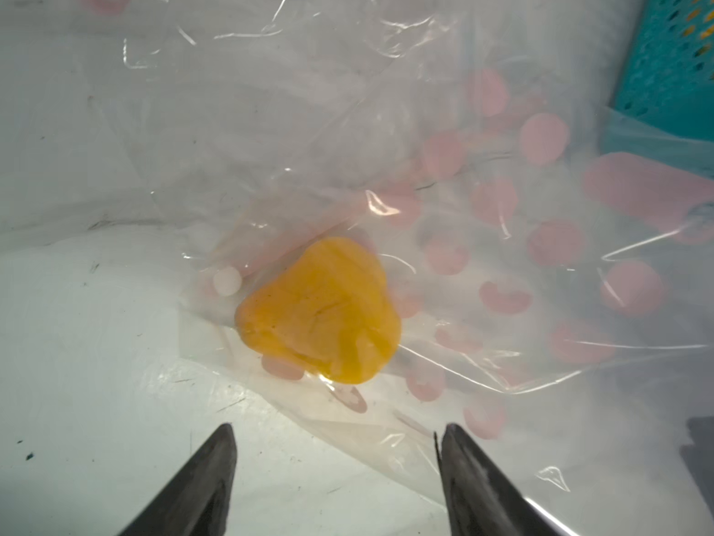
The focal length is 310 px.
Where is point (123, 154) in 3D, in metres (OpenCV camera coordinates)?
(-0.128, -0.058, 0.163)

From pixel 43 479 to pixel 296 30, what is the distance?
0.916 ft

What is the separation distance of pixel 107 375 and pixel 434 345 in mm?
202

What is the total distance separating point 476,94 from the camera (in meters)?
0.213

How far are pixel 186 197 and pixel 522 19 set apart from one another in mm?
250

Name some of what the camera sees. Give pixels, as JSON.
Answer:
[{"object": "pear", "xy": [320, 304]}]

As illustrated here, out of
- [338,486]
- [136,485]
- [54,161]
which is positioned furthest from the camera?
[338,486]

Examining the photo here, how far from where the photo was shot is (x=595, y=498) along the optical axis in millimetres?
270

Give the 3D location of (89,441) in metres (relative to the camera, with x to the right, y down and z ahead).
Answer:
(-0.152, 0.092, 0.169)

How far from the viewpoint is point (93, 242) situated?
16.2 centimetres

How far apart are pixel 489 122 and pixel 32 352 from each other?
30.5cm

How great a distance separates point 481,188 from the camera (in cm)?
22.0

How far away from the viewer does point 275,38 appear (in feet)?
0.582

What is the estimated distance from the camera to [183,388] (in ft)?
0.589

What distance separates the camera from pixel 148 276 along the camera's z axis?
0.559ft

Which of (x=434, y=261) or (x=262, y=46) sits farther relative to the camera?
(x=434, y=261)

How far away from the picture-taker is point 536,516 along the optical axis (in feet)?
0.211

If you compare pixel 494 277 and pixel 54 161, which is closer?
pixel 54 161
